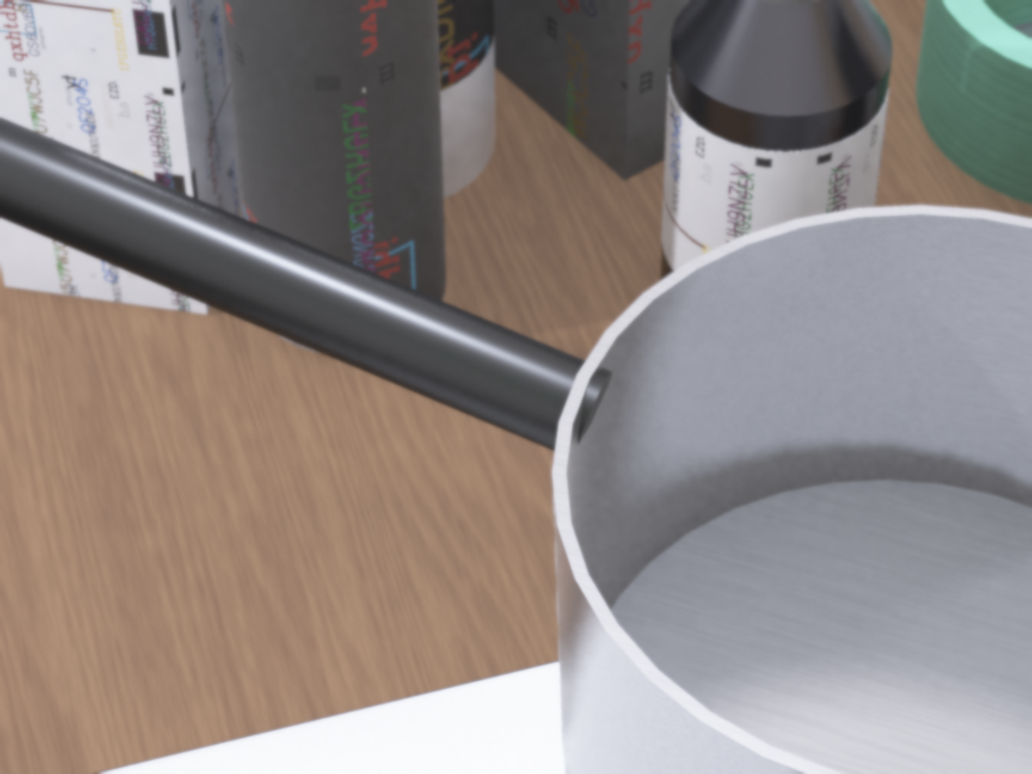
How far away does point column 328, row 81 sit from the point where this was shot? about 69.2 cm
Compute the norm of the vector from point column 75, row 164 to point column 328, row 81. about 7.5 cm
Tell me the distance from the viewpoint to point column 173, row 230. about 64.0 cm
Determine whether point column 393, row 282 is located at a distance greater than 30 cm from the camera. yes
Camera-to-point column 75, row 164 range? about 64.6 cm
